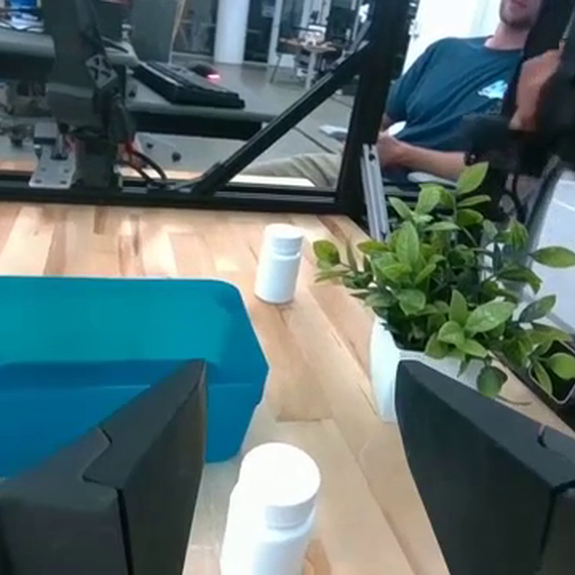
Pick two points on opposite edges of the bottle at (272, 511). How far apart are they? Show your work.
Actual size ≈ 3.8 cm
Edge pixels: (230, 505), (313, 518)
Size in the image = √((313 - 230)² + (518 - 505)²) = 84 px
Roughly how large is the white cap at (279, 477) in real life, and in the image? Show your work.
Actual size ≈ 3.8 cm
Edge pixels: (257, 447), (308, 517)
Size in the image = √((308 - 257)² + (517 - 447)²) = 87 px
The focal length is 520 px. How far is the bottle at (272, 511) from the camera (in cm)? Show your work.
Depth = focal length · actual size / size in the image = 520 · 3.8 / 84 = 23.5 cm
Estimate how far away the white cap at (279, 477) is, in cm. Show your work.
Depth = focal length · actual size / size in the image = 520 · 3.8 / 87 = 22.7 cm
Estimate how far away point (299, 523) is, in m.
0.23
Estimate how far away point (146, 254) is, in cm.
57.2
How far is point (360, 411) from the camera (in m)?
0.39
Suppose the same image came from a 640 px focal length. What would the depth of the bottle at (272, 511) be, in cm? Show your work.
Depth = focal length · actual size / size in the image = 640 · 3.8 / 84 = 29.0 cm
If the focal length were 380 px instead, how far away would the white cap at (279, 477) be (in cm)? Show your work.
Depth = focal length · actual size / size in the image = 380 · 3.8 / 87 = 16.6 cm
